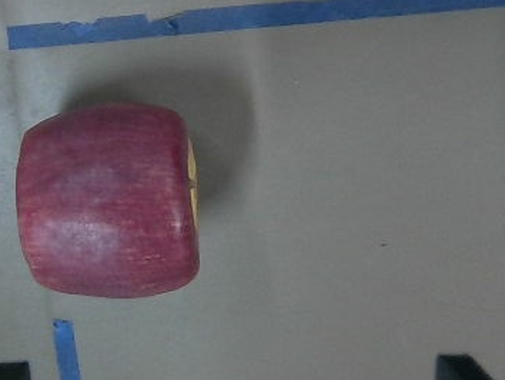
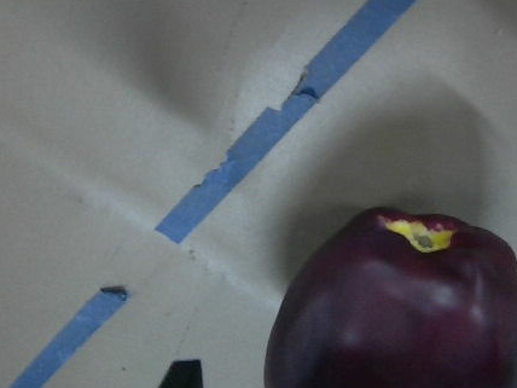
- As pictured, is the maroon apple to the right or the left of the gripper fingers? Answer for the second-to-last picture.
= left
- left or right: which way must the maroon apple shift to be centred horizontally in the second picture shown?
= left
